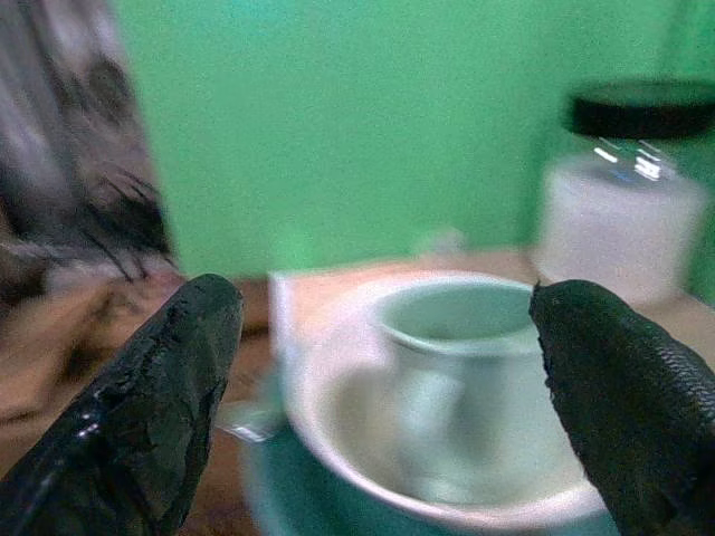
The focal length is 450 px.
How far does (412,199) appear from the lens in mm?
384

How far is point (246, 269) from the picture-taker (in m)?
0.417

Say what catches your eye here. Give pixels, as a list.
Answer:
- cup (453, 363)

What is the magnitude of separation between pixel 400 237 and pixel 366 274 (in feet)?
0.148

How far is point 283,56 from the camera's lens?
33.2cm

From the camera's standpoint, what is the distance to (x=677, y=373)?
6.4 cm

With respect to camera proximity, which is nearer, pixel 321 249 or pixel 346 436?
pixel 346 436

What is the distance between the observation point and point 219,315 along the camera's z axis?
3.30 inches

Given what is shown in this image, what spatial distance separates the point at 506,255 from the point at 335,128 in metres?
0.186

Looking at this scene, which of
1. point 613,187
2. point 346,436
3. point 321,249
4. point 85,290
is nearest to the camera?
point 346,436

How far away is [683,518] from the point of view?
0.205 feet

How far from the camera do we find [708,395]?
0.198 ft

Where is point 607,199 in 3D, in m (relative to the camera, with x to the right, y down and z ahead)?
(0.168, -0.044, 0.303)

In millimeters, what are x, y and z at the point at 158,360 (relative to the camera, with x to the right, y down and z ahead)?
(-30, 14, 67)

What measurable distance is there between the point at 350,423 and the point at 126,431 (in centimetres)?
15.4

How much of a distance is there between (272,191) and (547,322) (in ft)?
1.038

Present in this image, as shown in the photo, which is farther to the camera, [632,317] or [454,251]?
[454,251]

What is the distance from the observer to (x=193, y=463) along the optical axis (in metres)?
0.073
